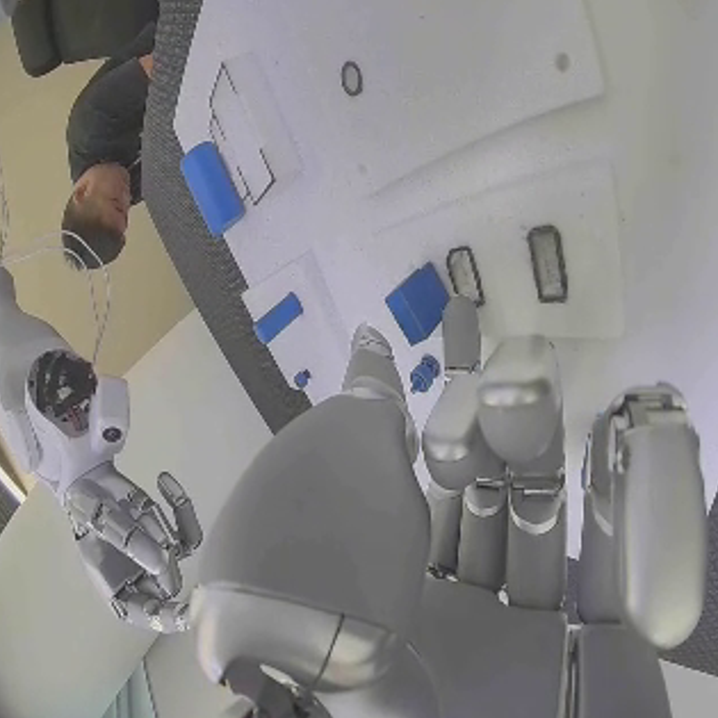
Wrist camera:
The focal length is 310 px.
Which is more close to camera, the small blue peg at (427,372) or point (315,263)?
the small blue peg at (427,372)
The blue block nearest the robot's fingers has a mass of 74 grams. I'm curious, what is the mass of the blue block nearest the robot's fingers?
74 grams
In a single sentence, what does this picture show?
A jointed grey robot hand hovers over a white work surface scattered with blue objects, with another robot hand and a person off to the left.
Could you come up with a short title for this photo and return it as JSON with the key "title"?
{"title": "Robot Hand Reaching Over Blue Pieces"}
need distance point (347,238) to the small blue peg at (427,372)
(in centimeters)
7.8 cm
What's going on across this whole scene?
A grey robotic hand reaches over a white surface with several blue pieces and dark-edged outlines on it. A second robotic hand is visible to the left. A person in dark clothing appears upside down near the upper left corner.
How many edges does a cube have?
A cube has 12 edges.
